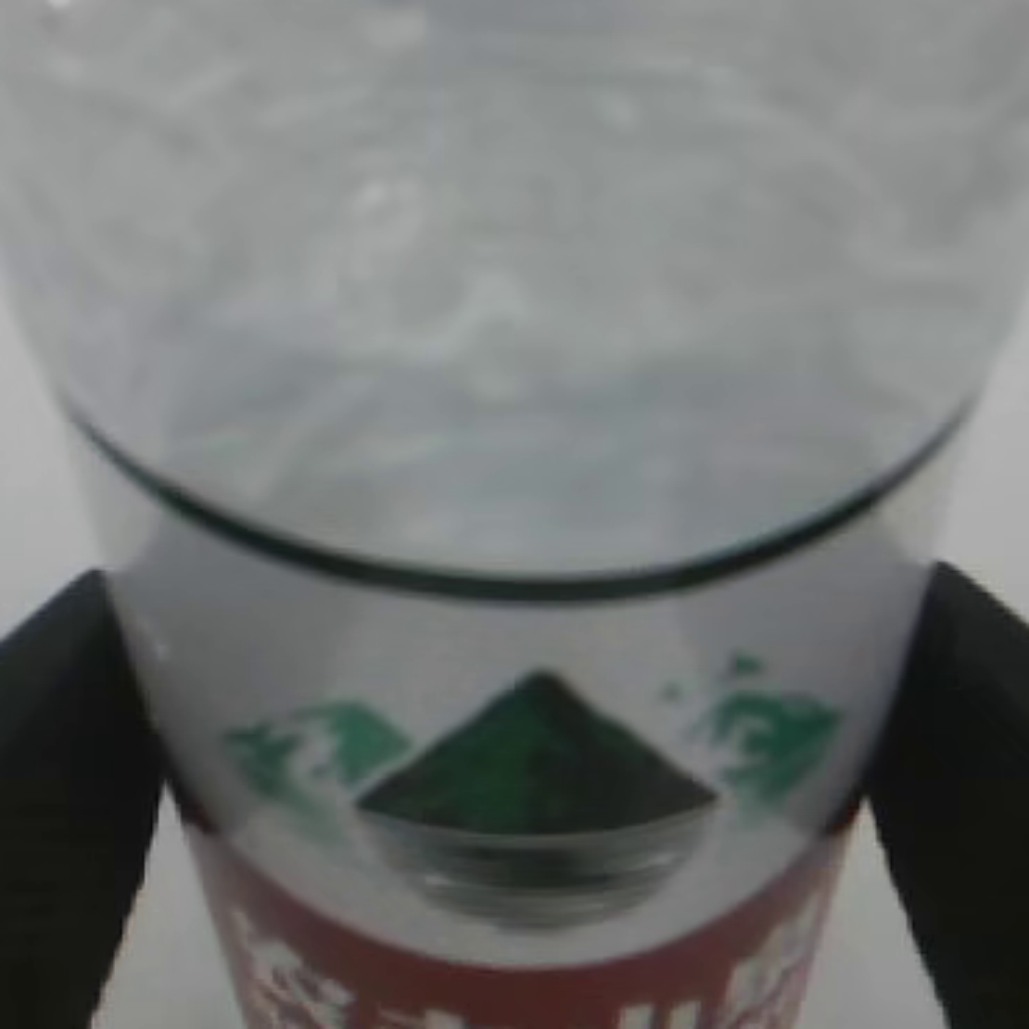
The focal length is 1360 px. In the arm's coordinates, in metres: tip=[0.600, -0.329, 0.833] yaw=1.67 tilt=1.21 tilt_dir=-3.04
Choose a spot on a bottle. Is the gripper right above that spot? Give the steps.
Bottle: at (515, 882)
Going straight down, the gripper lands at: (505, 953)
Gap right in the image ≈ 0.000 m
Gap up in the image ≈ -0.032 m (measured parallel to the ground, though from here the point appears above the landing spot)
Image right, in the arm's axes = (cos(yaw), sin(yaw)) = (cos(1.67), sin(1.67)) = (-0.099, 0.995)
Image up, in the arm's axes = (-sin(yaw), cos(yaw)) = (-0.995, -0.099)
Move = gap right * image right + gap up * image up = 0.000 * (-0.099, 0.995) + (-0.032) * (-0.995, -0.099) = (0.032, 0.003) m
Target = tip + move = (0.600, -0.329) + (0.032, 0.003) = (0.632, -0.326) m
Distance to move = sqrt(0.032^2 + 0.003^2) = 0.032 m
Lined up (within 0.02 m)? 0.032 >= 0.02, so no
